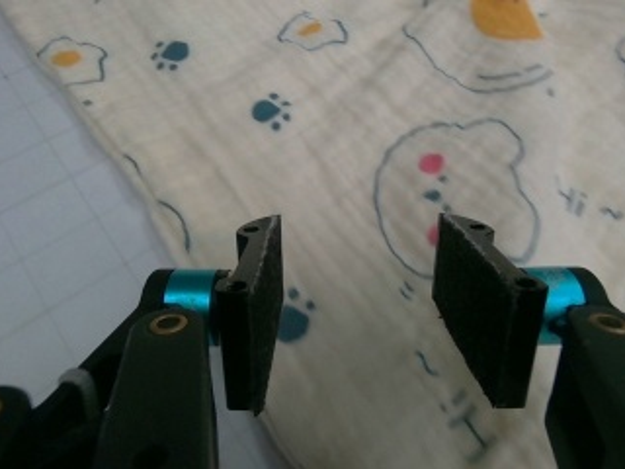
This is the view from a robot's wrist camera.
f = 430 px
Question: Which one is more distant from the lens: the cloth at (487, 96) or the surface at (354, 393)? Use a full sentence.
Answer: Measured from the camera, the farther of the cloth at (487, 96) and the surface at (354, 393) is the cloth at (487, 96).

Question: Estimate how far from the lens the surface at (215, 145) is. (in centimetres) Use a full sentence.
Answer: The camera is separated from the surface at (215, 145) by 15 cm.

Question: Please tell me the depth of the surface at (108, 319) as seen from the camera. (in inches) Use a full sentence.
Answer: The range from the camera to the surface at (108, 319) is 5 in.

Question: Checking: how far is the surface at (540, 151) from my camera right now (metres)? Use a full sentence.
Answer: The surface at (540, 151) lies at roughly 0.15 m from the camera.

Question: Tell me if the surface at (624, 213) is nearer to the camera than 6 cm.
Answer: no

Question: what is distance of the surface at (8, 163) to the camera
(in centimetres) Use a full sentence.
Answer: The surface at (8, 163) lies at roughly 14 cm from the camera.

